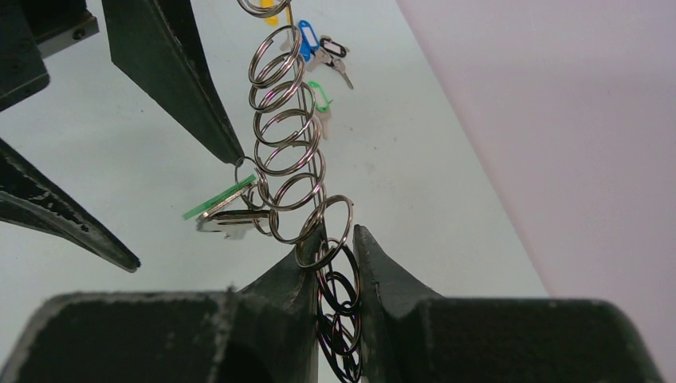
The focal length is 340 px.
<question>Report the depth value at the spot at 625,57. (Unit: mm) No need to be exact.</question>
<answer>469</answer>
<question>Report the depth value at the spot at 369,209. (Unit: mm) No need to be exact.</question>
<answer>471</answer>
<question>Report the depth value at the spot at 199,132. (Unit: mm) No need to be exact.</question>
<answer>156</answer>
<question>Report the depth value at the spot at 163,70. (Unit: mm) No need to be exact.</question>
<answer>137</answer>
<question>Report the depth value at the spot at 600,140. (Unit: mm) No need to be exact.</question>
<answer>520</answer>
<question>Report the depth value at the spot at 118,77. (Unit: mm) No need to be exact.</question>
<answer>342</answer>
